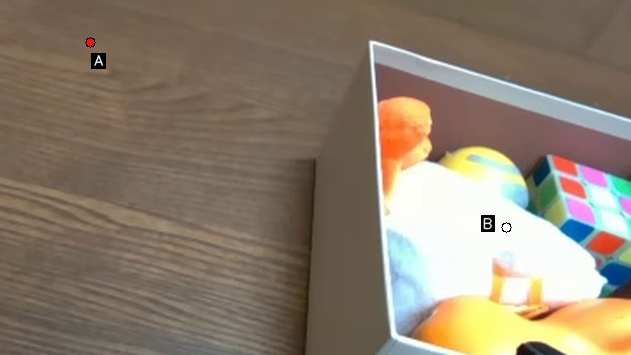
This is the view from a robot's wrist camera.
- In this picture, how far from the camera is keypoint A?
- 388 mm
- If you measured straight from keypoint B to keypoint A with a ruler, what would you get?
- 302 mm
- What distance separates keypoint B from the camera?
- 287 mm
